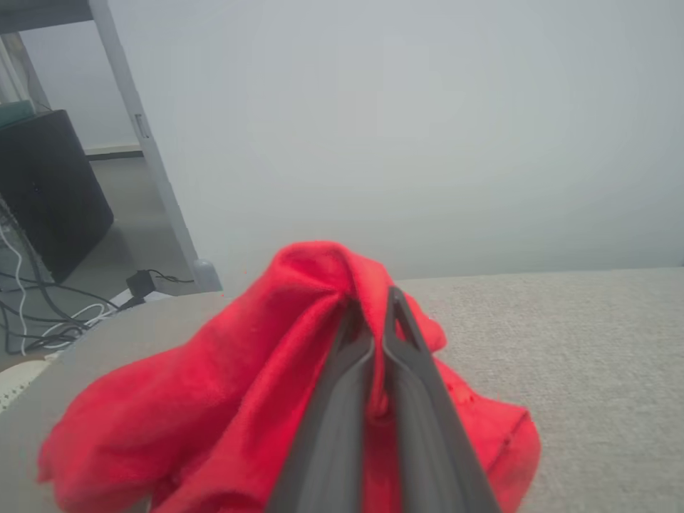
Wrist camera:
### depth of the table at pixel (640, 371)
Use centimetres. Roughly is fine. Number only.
21

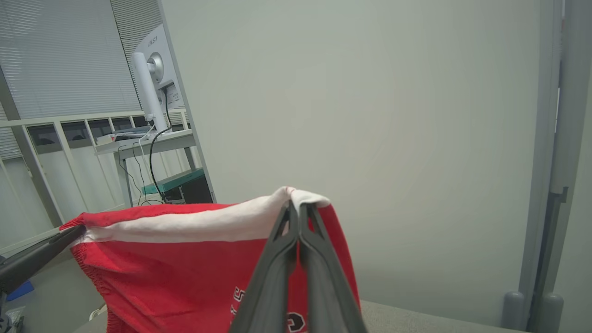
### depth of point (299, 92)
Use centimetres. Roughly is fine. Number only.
60

